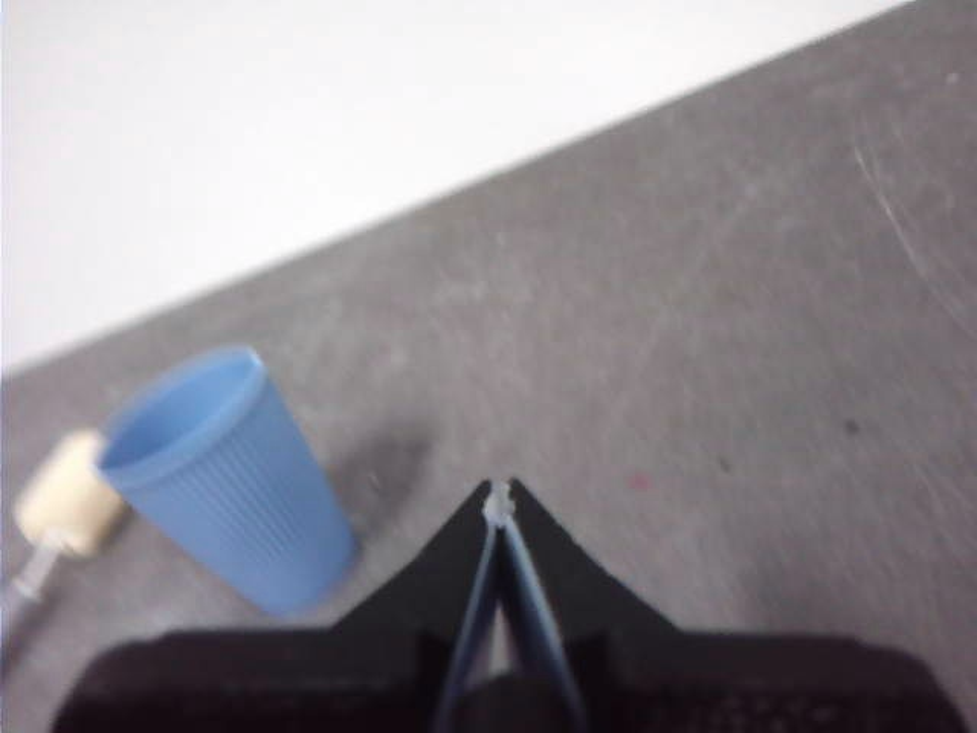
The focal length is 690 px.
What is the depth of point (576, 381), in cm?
37.4
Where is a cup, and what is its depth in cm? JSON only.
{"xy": [229, 474], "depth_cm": 28.3}
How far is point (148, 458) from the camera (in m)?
0.316
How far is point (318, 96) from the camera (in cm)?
70.8
